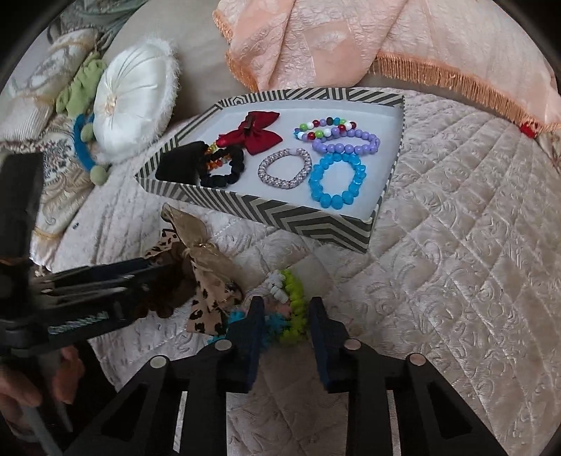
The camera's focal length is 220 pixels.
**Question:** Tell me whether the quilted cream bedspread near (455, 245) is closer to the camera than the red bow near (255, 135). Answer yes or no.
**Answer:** Yes.

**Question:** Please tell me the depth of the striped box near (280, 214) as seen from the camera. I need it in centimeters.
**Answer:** Approx. 14.7 centimeters.

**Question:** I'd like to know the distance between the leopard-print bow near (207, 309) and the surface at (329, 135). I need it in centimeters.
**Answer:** Approx. 20.5 centimeters.

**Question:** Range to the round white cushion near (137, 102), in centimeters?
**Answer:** Approx. 34.5 centimeters.

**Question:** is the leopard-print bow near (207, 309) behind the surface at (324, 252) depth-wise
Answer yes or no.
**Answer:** No.

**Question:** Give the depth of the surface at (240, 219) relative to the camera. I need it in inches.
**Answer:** Approx. 7.5 inches.

